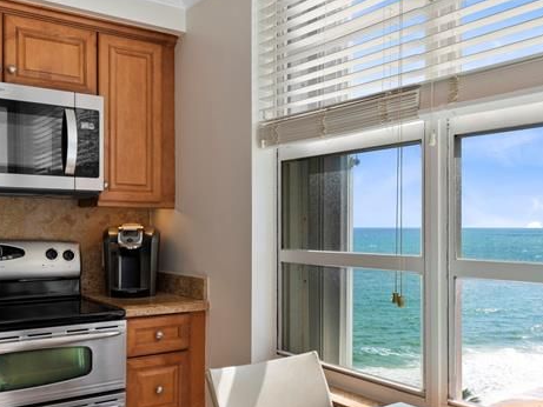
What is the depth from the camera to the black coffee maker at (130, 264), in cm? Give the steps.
Opposite edges: (130, 223), (130, 297)
Real size parallel to the image plane ~ 34.7 cm
Apparent size = 297 - 223 = 74 px
Focal length ~ 590 px
Depth = focal length * real size / apparent size = 590 * 34.7 / 74 = 276.7 cm
